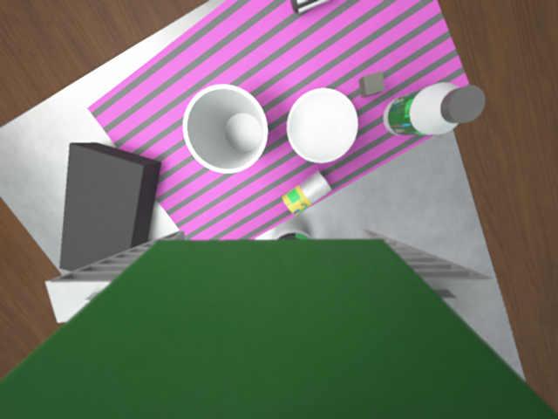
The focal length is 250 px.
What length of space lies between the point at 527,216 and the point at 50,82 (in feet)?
6.582

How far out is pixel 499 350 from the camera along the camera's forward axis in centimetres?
43.7

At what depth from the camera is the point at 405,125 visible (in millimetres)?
285

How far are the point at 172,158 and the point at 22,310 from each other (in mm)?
1556

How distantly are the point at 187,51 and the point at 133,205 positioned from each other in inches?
8.18

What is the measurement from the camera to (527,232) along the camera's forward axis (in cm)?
110.0

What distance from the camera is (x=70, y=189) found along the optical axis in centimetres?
32.5

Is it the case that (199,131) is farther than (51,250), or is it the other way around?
(51,250)

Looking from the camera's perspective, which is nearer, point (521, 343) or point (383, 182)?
point (383, 182)

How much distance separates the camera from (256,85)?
1.087 feet

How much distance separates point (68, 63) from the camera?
0.958 meters

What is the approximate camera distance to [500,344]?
1.421 ft

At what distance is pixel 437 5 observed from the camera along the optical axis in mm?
304

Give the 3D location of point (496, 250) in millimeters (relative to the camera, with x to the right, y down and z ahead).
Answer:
(963, 179, 1125)

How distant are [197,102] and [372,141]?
0.232 meters

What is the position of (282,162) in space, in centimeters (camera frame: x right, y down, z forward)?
(0.4, -6.6, 35.8)
